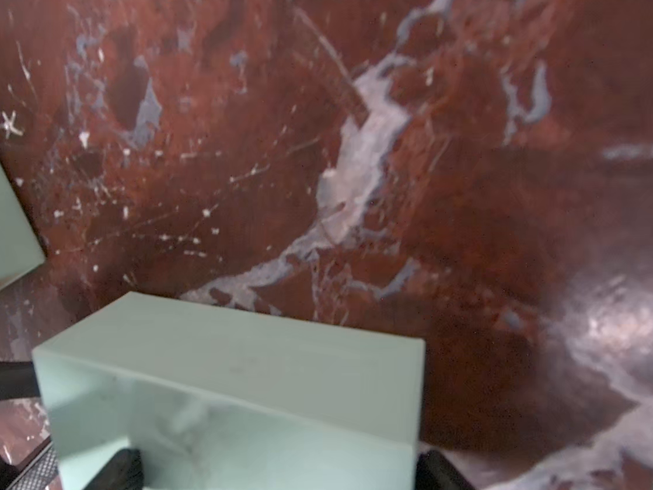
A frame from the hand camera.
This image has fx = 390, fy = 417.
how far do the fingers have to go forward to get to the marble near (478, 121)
About 20 millimetres.
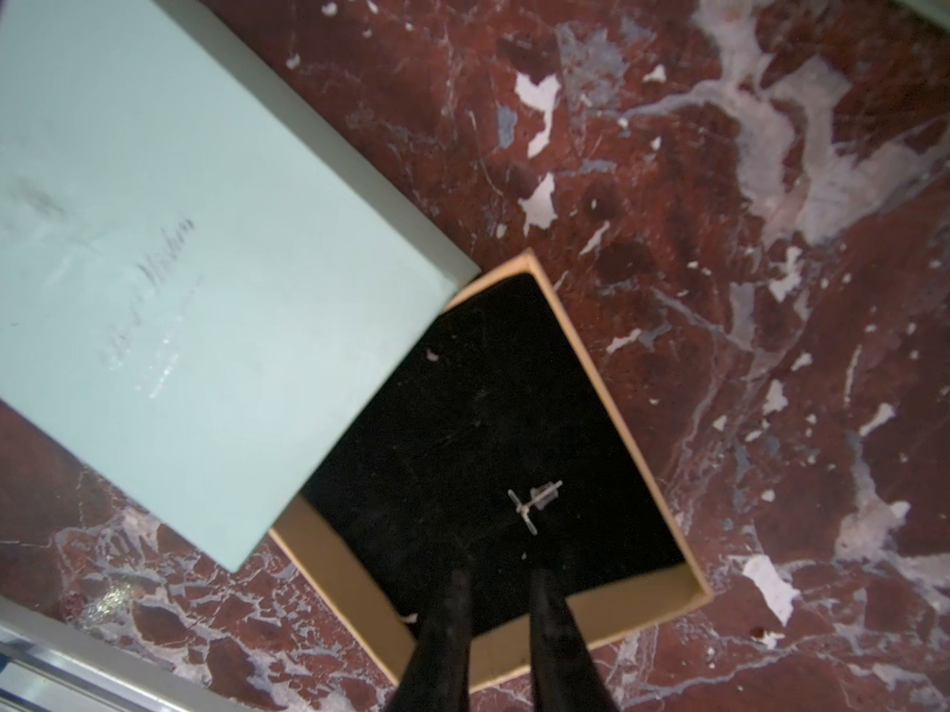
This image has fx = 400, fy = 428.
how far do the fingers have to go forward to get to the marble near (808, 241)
About 41 millimetres.
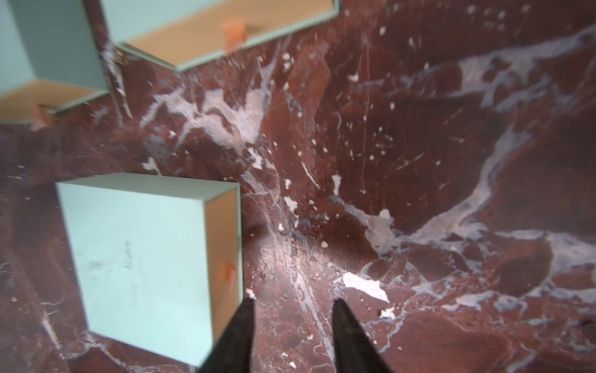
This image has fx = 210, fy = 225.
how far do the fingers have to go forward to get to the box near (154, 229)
About 25 millimetres.
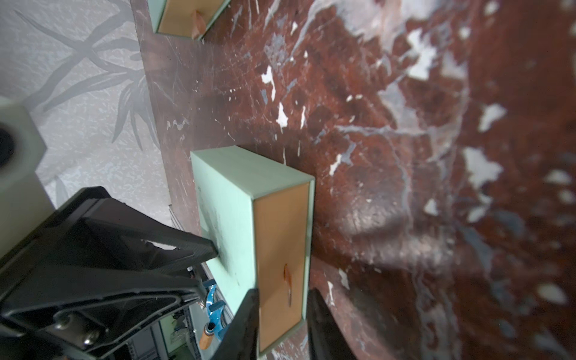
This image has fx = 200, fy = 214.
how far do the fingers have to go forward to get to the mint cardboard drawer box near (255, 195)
About 6 millimetres.
